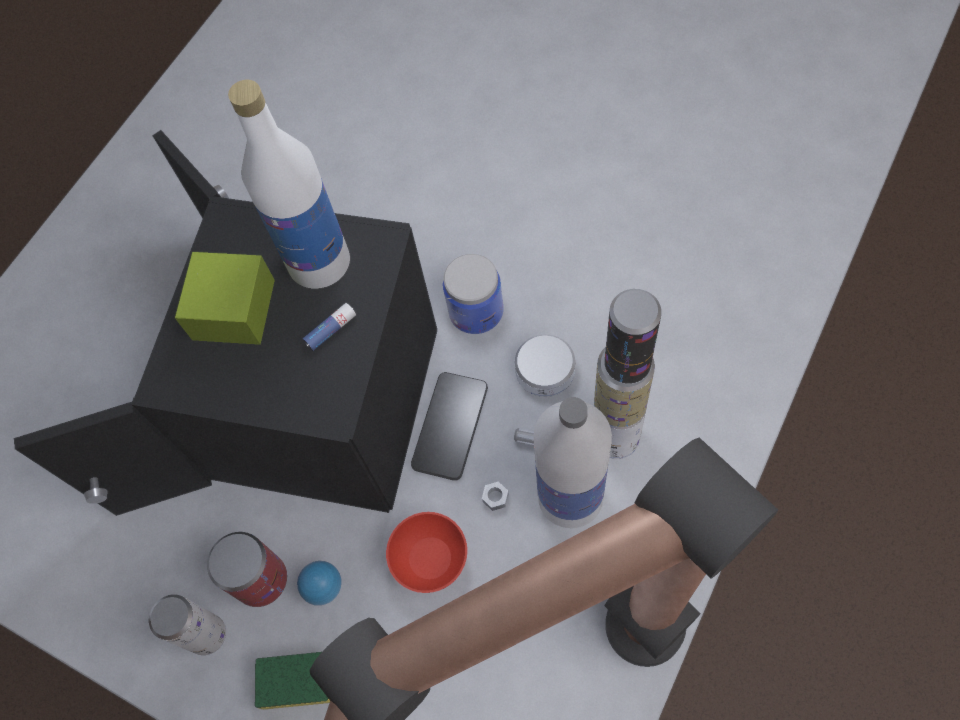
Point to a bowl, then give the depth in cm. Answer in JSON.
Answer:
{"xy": [426, 552], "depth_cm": 127.4}

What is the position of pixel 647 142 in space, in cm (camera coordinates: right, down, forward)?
(26.7, -34.6, 153.0)

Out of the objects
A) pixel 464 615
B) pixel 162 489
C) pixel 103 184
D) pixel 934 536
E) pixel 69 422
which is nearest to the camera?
pixel 464 615

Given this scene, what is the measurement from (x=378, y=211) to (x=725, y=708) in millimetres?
1163

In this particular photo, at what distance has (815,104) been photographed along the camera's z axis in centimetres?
153.6

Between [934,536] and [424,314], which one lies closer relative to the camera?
[424,314]

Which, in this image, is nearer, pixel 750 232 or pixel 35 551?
pixel 35 551

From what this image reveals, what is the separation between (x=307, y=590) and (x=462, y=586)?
0.199 m

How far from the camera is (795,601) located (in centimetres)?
193.6

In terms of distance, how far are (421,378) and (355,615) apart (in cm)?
33.4

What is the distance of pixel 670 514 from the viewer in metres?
0.735

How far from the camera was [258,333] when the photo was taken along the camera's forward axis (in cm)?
110.3

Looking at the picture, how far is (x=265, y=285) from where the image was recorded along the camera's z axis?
1.116m

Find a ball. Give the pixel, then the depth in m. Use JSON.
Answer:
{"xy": [319, 583], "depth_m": 1.215}

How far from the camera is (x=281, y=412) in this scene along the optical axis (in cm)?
107.5

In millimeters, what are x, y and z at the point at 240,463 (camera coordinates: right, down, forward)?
(-306, 132, 1229)

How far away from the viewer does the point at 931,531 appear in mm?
1975

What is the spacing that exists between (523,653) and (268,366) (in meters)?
0.483

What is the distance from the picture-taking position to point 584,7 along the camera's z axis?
165.9 cm
